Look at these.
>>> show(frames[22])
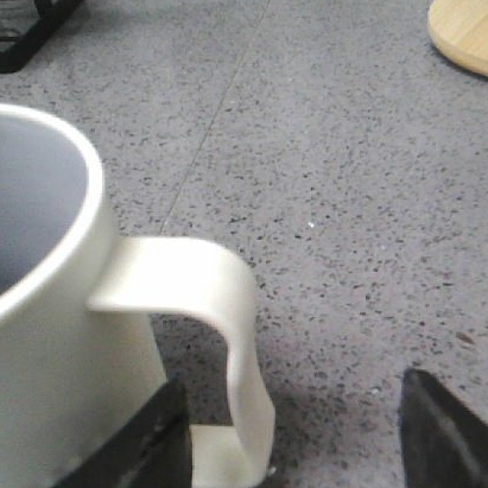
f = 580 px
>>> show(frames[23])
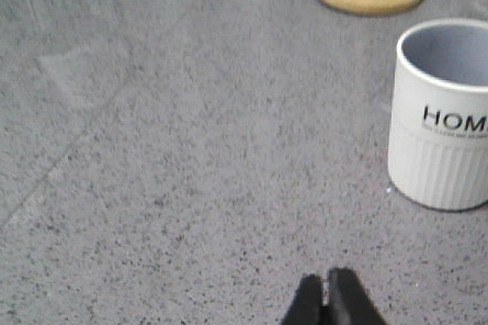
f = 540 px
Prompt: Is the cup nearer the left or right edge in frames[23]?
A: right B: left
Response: A: right

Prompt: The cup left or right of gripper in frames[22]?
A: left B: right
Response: A: left

